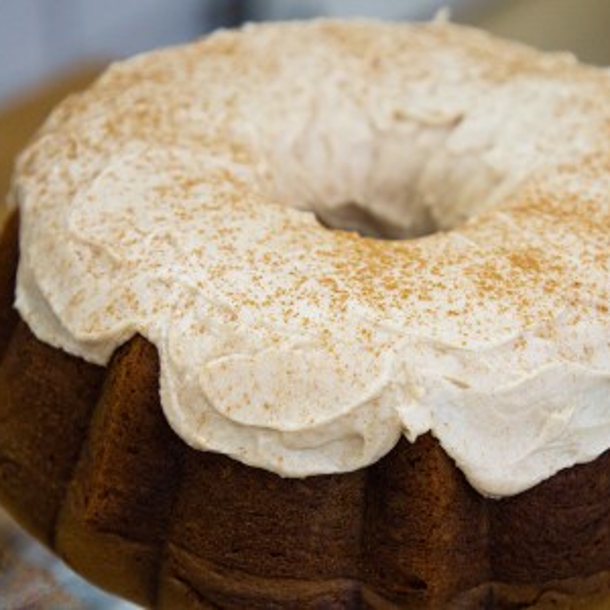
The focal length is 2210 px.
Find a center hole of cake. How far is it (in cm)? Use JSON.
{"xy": [375, 222], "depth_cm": 69.9}
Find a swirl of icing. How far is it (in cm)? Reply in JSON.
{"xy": [421, 308], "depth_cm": 58.7}
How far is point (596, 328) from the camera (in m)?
0.592
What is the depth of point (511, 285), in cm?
59.8
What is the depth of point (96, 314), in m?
0.599
